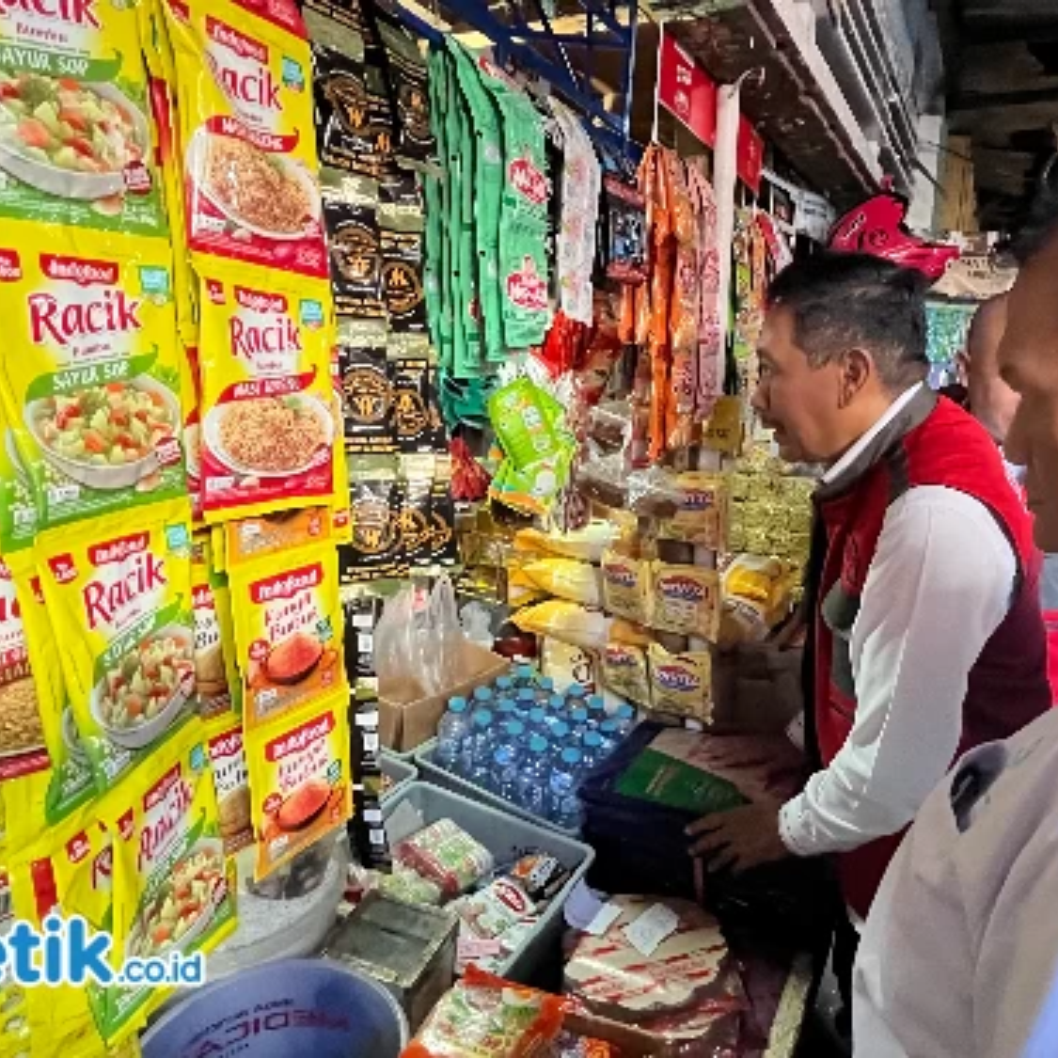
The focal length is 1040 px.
> Measure how far the clear plastic bag seen at x=421, y=639 and the small packaged snack seen at x=289, y=630 are from each other. Report lengths in feet.
2.3ft
> Tell me how wide the clear plastic bag seen at x=421, y=639 is. Report lengths in feet.
0.5ft
> Work out whether the cardboard box seen at x=427, y=709 or the small packaged snack seen at x=289, y=630 is the more distant one.
the cardboard box
